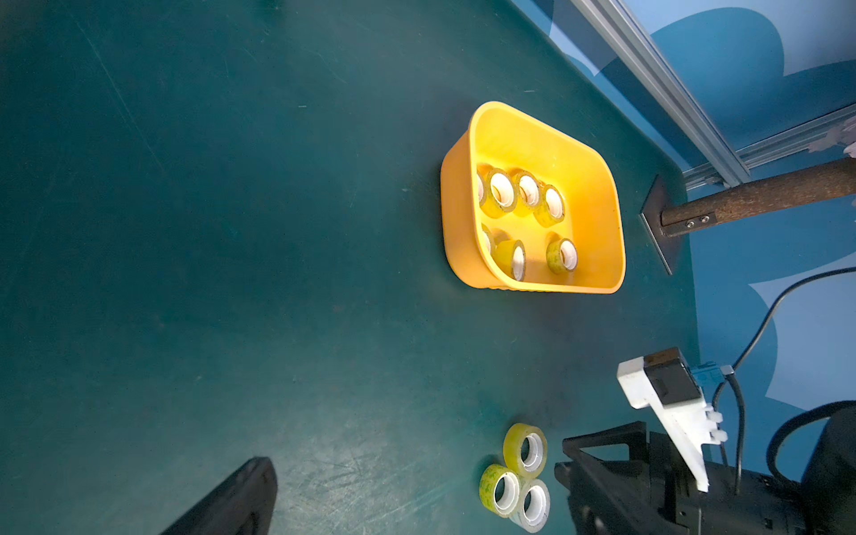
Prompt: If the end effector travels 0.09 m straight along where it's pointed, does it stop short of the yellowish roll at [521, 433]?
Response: Yep

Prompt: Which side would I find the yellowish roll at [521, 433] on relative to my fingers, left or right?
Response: Right, judging by the image.

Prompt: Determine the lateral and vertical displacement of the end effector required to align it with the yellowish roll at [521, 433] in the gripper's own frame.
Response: The gripper should go 0.100 m right and 0.174 m down.

